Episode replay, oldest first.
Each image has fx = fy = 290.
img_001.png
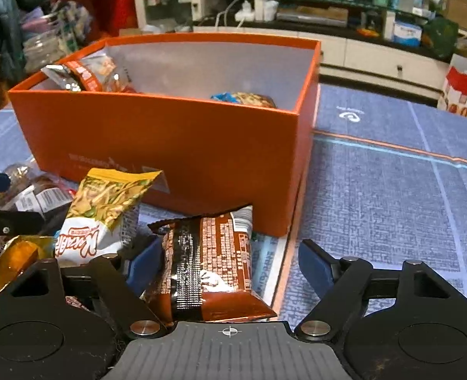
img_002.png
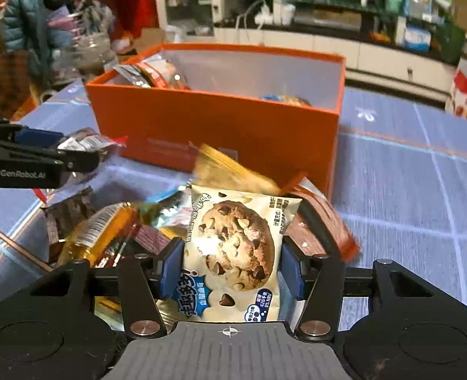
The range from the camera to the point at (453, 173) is 0.305 m.
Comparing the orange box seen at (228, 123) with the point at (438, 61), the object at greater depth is the point at (438, 61).
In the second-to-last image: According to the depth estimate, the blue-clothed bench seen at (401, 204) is 0.229 m from the camera.
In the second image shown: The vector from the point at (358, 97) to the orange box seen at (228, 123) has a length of 0.319 m.
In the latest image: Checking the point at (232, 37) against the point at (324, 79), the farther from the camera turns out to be the point at (232, 37).
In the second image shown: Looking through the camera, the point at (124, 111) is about 0.300 m away.
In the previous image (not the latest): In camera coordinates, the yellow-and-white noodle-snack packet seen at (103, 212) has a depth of 0.158 m.
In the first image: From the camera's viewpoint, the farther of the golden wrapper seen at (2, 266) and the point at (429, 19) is the point at (429, 19).
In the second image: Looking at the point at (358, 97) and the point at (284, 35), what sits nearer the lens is the point at (358, 97).
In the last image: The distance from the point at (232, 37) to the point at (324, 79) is 1.320 m.
